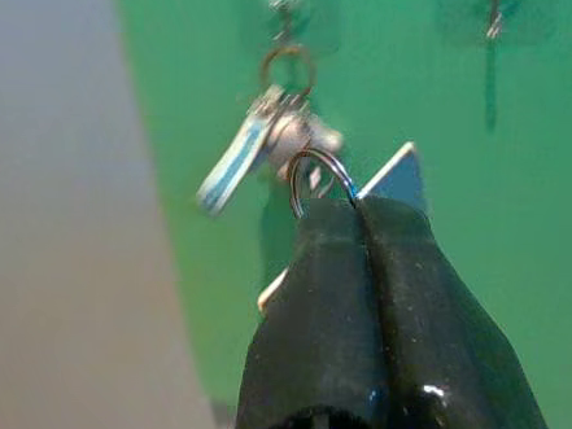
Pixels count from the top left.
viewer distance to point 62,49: 29.0 cm
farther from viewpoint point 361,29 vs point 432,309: point 361,29
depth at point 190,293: 35.5 cm
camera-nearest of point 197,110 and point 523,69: point 523,69
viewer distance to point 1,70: 31.0 cm
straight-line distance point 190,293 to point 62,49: 16.6 cm
